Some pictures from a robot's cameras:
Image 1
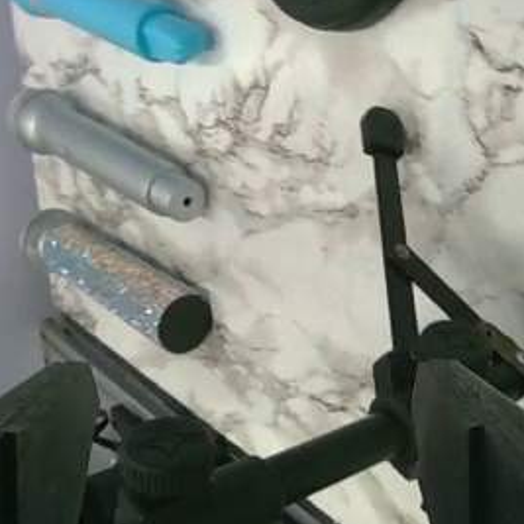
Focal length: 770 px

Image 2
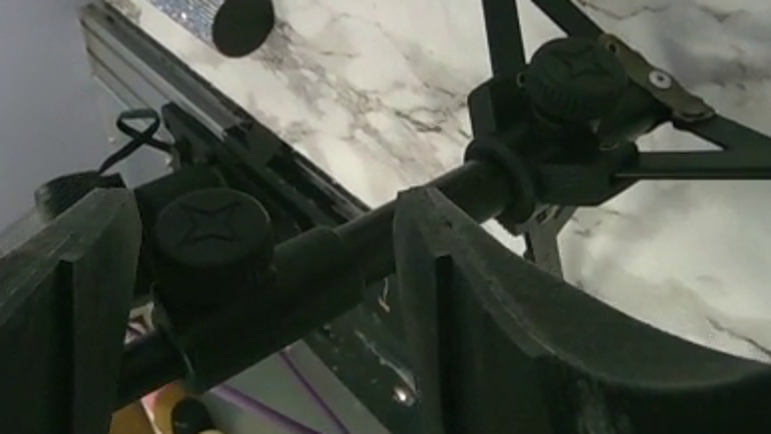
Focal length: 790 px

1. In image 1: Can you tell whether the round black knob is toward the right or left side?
left
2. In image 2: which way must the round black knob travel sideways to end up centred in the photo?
left
